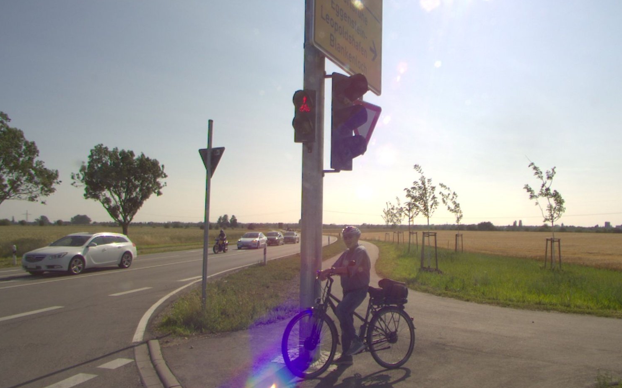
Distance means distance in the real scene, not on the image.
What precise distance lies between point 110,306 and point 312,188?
5.83 metres

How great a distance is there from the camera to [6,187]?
30.5 meters

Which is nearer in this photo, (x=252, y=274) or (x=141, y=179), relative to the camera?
(x=252, y=274)

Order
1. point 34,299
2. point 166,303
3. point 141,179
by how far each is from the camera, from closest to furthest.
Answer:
point 166,303
point 34,299
point 141,179

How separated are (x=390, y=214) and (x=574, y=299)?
46477 mm

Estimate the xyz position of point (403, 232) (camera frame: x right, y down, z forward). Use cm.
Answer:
(1085, 433, 4718)

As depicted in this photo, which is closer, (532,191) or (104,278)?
(104,278)

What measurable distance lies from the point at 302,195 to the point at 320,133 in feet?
2.54

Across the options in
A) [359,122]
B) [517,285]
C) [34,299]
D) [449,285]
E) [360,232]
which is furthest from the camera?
[517,285]

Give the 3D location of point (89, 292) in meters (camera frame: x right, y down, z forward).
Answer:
(-5.63, 2.43, 10.65)

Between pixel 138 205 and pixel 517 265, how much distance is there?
120 feet

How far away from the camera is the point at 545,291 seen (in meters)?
11.5

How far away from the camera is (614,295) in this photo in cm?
1043

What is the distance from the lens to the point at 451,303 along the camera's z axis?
10232 millimetres

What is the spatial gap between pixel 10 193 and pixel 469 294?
30257 mm

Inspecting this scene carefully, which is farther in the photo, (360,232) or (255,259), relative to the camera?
(255,259)

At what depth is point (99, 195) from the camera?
41.3 metres

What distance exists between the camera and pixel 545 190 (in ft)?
71.9

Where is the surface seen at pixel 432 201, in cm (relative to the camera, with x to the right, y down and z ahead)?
(578, 33, 1921)

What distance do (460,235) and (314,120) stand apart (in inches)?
1373

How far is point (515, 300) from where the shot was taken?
416 inches

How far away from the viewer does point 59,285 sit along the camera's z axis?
12089mm

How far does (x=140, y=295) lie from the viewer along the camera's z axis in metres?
10.1
